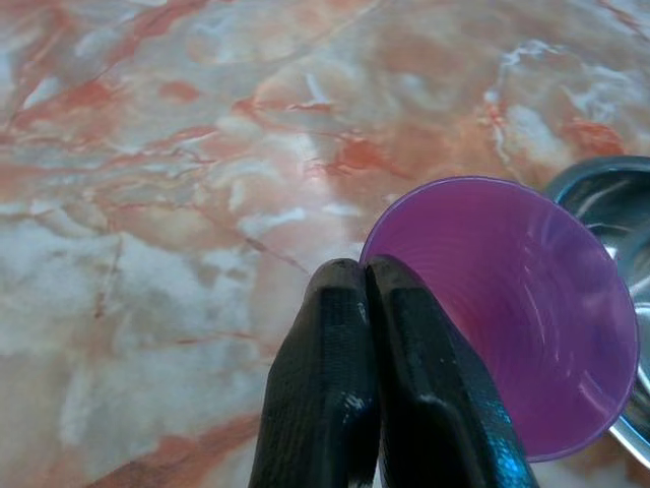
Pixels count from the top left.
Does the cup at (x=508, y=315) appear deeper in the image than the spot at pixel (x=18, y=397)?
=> No
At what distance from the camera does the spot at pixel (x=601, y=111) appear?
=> Approx. 0.294 m
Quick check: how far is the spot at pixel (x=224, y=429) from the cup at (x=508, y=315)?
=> Approx. 0.124 m
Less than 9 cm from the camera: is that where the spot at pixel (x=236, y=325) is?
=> No
